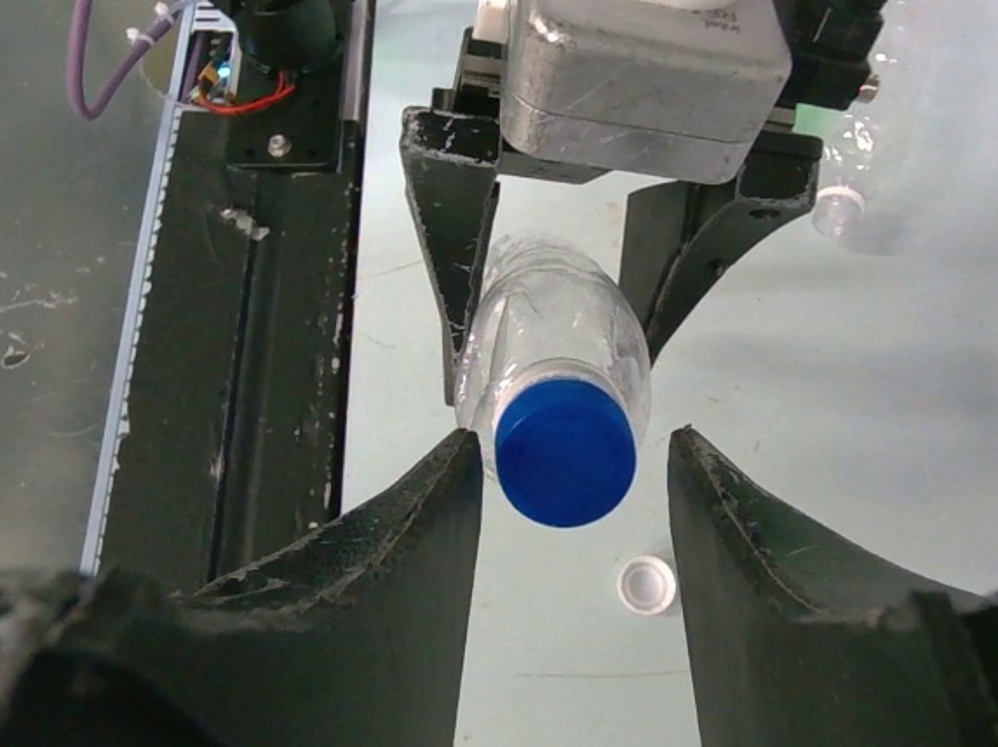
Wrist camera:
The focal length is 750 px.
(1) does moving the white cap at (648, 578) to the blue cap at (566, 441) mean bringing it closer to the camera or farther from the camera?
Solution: closer
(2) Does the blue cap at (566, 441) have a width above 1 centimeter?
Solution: yes
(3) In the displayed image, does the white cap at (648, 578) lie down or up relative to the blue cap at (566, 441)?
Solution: down
